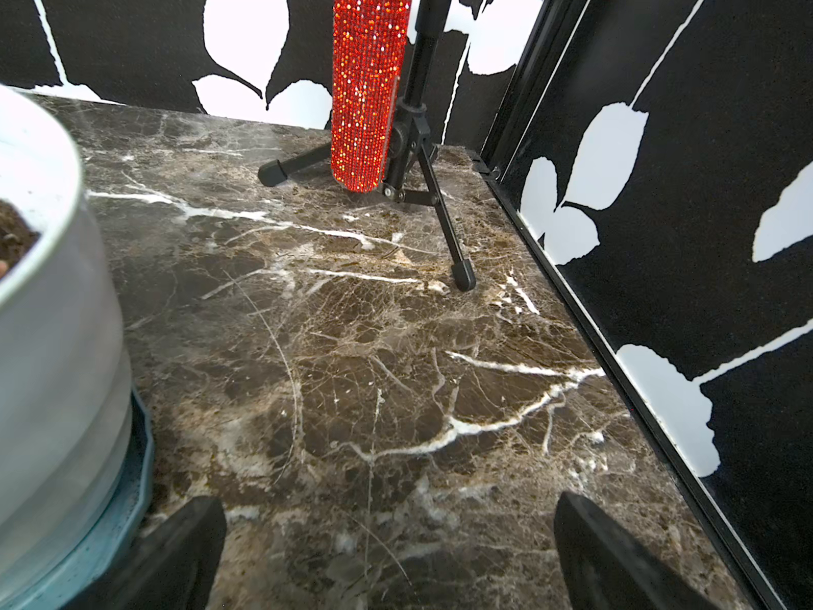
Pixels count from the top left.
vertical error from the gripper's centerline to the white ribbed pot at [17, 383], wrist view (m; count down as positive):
-0.05
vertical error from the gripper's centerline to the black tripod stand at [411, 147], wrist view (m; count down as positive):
-0.08
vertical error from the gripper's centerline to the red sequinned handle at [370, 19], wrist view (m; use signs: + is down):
-0.13
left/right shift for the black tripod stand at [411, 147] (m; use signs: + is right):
+0.02
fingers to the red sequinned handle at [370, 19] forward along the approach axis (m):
0.14
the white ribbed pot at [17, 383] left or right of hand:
left
